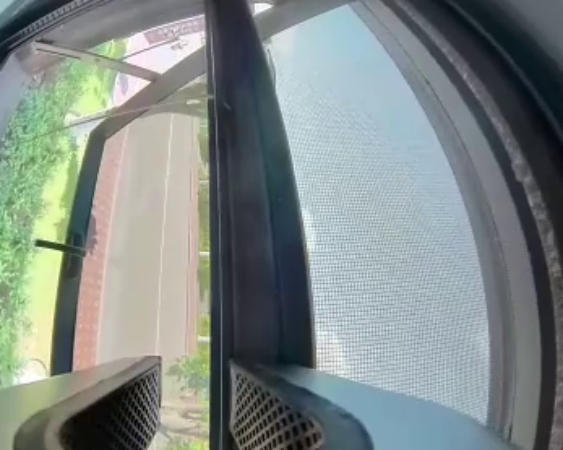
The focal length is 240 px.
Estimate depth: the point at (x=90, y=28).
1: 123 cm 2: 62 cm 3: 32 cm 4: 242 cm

3

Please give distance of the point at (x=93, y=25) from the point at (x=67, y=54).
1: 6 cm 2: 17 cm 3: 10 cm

3

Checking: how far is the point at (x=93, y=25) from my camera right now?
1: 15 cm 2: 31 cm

2

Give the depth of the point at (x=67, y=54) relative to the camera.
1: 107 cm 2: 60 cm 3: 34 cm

3

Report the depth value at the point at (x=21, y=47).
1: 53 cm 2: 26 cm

2

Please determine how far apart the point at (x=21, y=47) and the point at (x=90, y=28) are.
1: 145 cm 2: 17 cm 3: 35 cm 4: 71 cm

2

